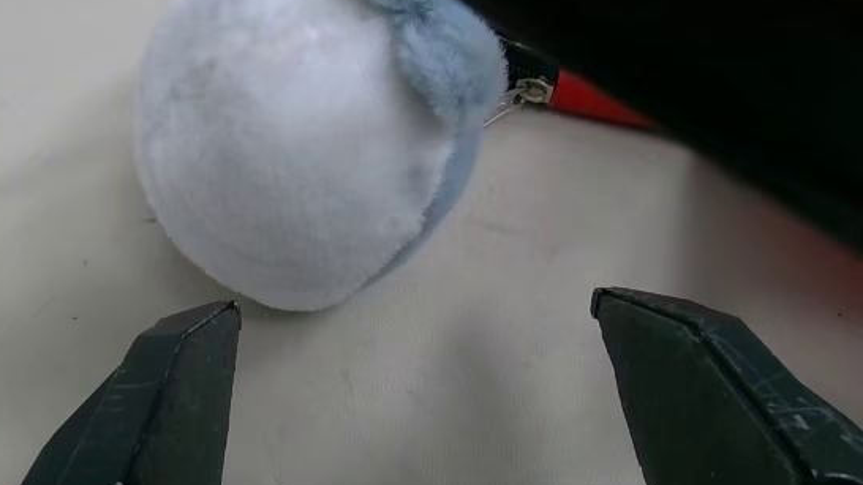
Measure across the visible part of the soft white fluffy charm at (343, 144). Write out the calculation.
Physical size ≈ 6.5 cm
Edges: (159, 27), (447, 210)
Size in pixels = √((447 - 159)² + (210 - 27)²) = 341 px
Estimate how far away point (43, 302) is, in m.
0.15
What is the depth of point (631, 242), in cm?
15.9
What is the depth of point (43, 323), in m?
0.14
